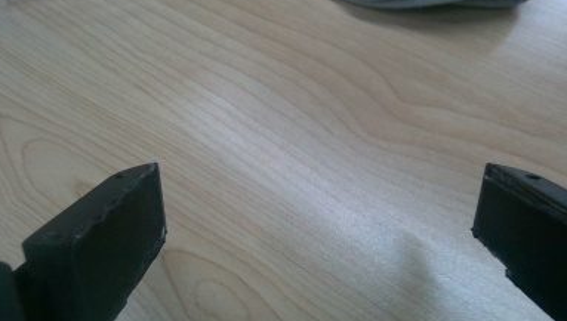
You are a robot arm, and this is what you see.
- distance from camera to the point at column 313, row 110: 15.6 cm.
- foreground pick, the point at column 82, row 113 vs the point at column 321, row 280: The point at column 321, row 280.
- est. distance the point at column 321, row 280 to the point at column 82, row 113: 14.7 cm.
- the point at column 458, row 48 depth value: 16.4 cm.
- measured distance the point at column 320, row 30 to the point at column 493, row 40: 9.1 cm.
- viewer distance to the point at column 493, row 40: 16.4 cm.
